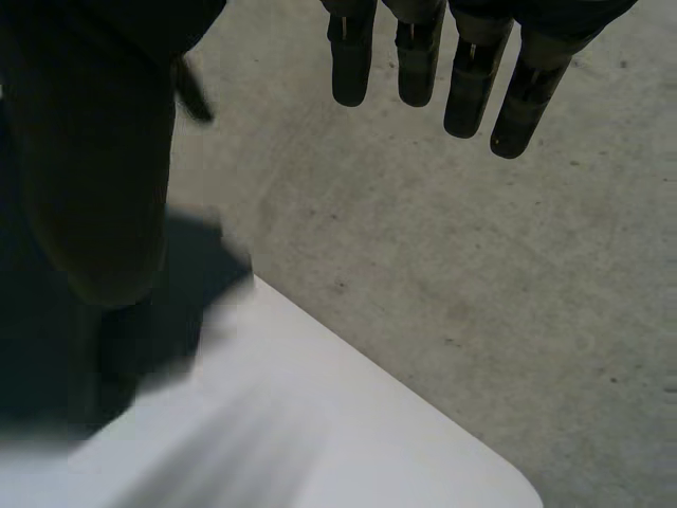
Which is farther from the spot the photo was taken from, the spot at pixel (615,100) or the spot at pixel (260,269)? spot at pixel (260,269)
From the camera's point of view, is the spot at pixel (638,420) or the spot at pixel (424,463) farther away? spot at pixel (638,420)
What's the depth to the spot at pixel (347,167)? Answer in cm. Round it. 70
